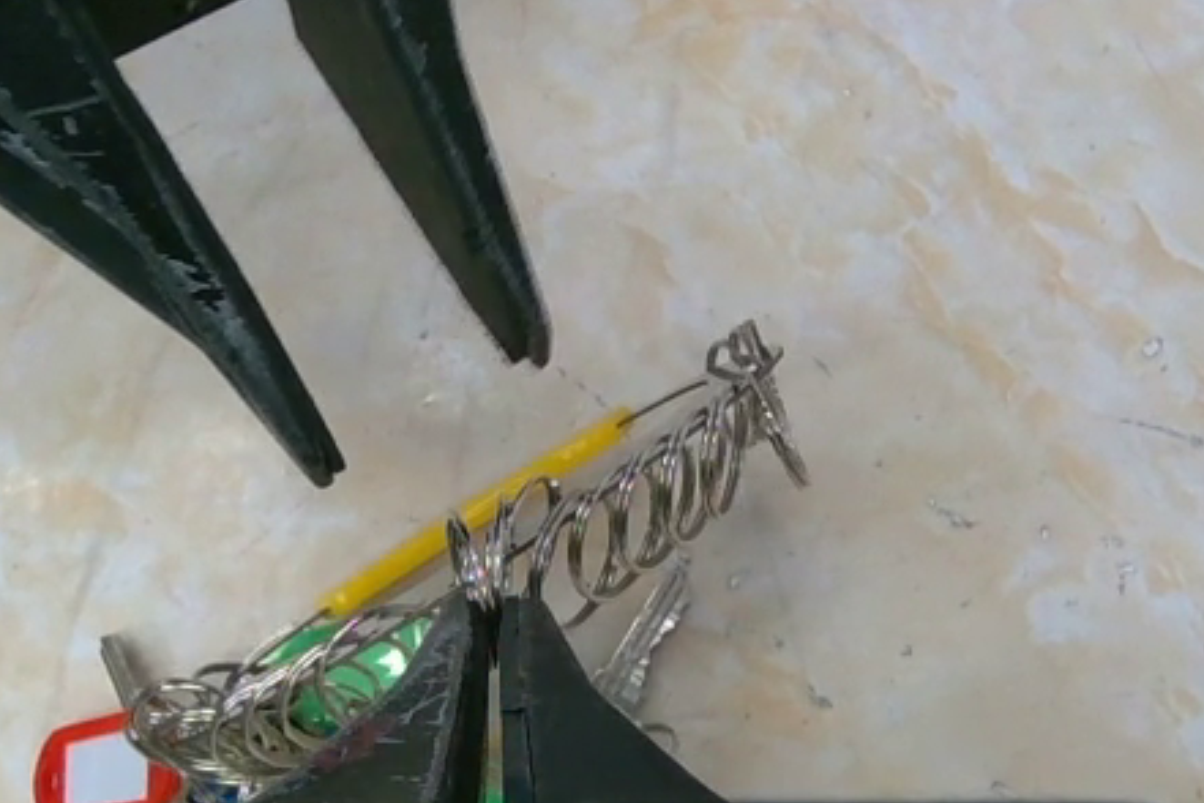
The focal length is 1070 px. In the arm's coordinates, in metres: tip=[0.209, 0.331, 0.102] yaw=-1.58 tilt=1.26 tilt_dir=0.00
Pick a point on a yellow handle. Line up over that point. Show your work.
Yellow handle: pixel (427, 547)
Going straight down, the gripper lands at: (518, 727)
Offset right in the image ≈ -0.020 m
Offset up in the image ≈ 0.040 m
Image right, in the arm's axes = (cos(yaw), sin(yaw)) = (cos(-1.58), sin(-1.58)) = (-0.009, -1.000)
Image up, in the arm's axes = (-sin(yaw), cos(yaw)) = (1.000, -0.009)
Move = offset right * image right + offset up * image up = -0.020 * (-0.009, -1.000) + 0.040 * (1.000, -0.009) = (0.040, 0.020) m
Goal = tip + move = (0.209, 0.331) + (0.040, 0.020) = (0.249, 0.351) m
Distance to move = sqrt(0.040^2 + 0.020^2) = 0.045 m
Already lined up (within 0.02 m)? 0.045 >= 0.02, so no
